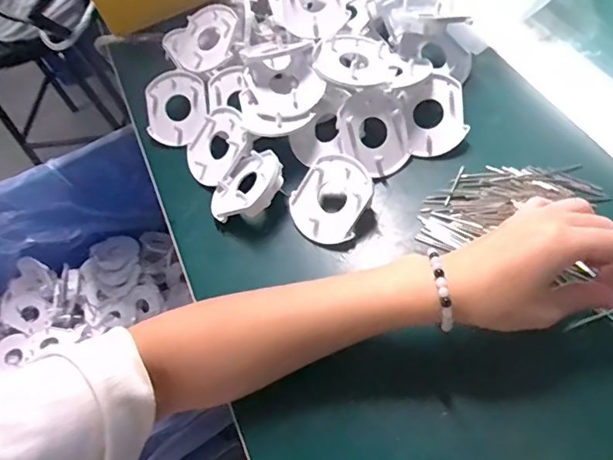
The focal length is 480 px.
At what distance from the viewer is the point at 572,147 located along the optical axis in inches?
15.37

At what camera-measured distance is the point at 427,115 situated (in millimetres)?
407

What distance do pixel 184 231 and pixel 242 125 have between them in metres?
0.104

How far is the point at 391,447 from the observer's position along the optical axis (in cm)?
29.9

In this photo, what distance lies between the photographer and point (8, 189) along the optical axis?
27.86 inches

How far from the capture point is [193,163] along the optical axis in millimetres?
435

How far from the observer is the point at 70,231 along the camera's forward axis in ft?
2.549

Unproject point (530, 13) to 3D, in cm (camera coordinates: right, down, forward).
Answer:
(22.9, -22.2, 47.8)

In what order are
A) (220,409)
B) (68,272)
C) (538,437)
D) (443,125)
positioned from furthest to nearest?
1. (68,272)
2. (220,409)
3. (443,125)
4. (538,437)

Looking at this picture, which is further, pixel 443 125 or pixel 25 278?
pixel 25 278

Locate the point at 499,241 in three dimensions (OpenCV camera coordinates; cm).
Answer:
(11.1, 0.6, 27.0)

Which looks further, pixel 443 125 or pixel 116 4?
pixel 116 4

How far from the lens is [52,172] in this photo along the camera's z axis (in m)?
0.713

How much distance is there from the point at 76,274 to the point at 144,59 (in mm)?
363

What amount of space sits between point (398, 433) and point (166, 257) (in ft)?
2.007

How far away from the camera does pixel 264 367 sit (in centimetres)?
29.9

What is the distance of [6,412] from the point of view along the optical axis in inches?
9.22

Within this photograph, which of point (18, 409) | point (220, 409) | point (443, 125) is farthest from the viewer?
point (220, 409)

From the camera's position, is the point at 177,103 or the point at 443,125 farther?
the point at 177,103

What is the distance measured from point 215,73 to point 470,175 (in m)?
0.251

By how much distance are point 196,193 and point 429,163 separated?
8.09 inches

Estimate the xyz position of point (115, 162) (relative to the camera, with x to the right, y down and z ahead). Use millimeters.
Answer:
(-285, -102, 727)

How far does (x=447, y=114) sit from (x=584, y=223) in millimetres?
176
